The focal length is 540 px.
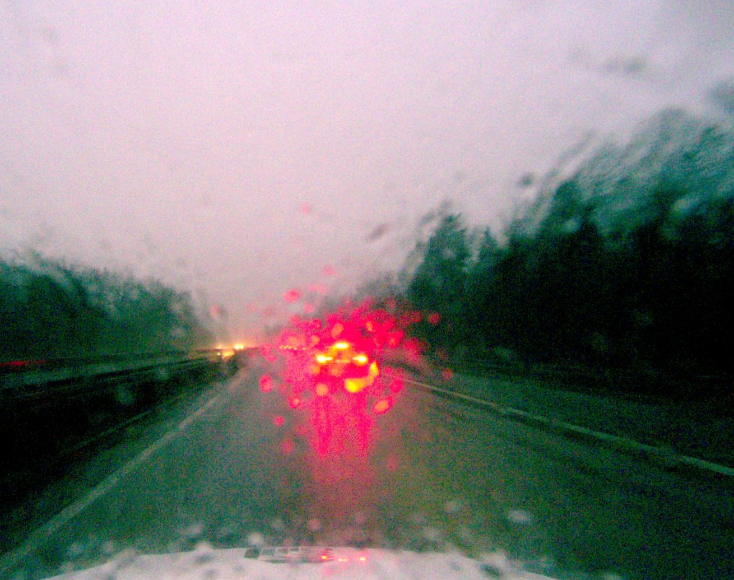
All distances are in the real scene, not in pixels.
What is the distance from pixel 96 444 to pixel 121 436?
0.97 metres

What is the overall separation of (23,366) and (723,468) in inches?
376

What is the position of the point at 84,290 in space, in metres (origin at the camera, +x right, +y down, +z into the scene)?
(-5.89, -0.05, 10.52)

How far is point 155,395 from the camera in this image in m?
13.8

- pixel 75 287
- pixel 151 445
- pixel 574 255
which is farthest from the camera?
pixel 574 255

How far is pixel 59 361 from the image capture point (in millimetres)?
8808

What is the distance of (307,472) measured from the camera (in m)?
6.34

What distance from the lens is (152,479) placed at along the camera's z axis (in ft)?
19.2

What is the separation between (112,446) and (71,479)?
258cm

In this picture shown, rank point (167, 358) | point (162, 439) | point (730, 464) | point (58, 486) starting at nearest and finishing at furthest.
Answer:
point (58, 486) < point (730, 464) < point (162, 439) < point (167, 358)

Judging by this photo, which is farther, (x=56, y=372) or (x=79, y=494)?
(x=56, y=372)

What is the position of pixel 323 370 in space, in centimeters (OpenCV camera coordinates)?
(-159, 261, 1788)

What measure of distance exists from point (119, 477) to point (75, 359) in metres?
4.77

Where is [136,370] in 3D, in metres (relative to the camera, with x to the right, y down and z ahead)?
(-6.65, 2.22, 14.57)

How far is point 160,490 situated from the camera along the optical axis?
5650 mm

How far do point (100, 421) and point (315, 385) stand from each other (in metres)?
9.33

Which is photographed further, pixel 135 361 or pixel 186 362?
pixel 186 362

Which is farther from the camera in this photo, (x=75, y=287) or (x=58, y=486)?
(x=75, y=287)

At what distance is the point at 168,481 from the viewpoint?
5941 millimetres

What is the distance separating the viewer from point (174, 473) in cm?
614

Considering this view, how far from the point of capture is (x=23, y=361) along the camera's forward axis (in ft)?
24.5

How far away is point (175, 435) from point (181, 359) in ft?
42.8

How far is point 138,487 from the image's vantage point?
18.5 ft
